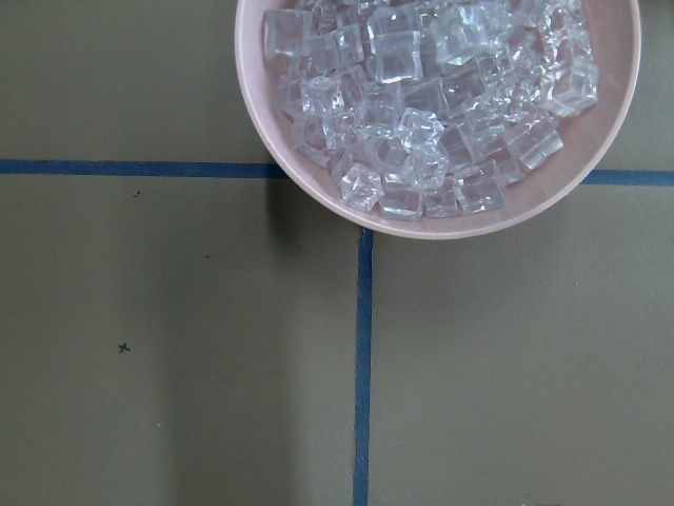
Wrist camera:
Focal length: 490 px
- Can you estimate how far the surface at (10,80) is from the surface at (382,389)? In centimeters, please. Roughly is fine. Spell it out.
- Thirty-four centimetres.
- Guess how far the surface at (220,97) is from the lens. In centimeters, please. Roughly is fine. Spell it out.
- Thirty-four centimetres.
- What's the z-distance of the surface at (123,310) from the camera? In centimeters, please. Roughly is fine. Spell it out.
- Thirty-four centimetres.
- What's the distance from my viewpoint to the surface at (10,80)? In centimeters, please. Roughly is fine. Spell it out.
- Thirty-four centimetres.
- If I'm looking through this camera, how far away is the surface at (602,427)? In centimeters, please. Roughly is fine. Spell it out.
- Thirty-four centimetres.
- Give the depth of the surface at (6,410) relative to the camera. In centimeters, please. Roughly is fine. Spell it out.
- Thirty-four centimetres.
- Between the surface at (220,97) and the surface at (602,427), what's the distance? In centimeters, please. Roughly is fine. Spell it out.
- Thirty-five centimetres.
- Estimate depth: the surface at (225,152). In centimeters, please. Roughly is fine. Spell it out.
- Thirty-four centimetres.
